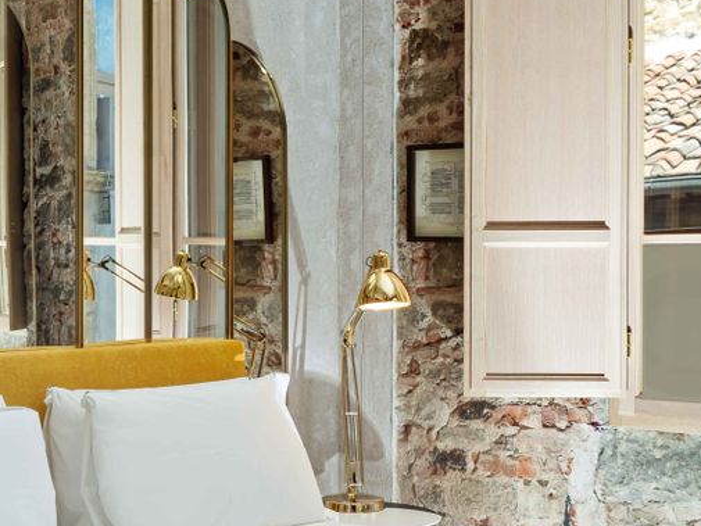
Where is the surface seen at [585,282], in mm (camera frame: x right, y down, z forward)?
(736, 57, 4120)

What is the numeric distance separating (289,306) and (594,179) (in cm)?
106

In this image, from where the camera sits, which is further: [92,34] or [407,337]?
[407,337]

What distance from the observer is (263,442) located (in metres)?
3.31

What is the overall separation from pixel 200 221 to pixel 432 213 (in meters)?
0.88

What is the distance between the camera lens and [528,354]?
162 inches

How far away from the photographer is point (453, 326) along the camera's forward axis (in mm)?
4354

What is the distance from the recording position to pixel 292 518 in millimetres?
3304

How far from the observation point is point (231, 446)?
3.22 metres

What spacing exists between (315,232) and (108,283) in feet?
3.32

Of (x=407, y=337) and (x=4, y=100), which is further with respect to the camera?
(x=407, y=337)

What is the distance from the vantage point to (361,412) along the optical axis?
175 inches

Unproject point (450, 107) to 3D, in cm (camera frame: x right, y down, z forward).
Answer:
(33, -53, 430)

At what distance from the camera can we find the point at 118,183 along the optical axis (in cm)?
357

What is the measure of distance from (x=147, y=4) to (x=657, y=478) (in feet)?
7.20

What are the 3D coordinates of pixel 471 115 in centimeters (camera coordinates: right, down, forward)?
(38, -47, 408)

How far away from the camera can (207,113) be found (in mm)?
3888

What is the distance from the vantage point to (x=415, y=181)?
436cm

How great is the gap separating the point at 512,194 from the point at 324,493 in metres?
1.22

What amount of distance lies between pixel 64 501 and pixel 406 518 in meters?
1.24

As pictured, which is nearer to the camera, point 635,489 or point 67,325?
point 67,325
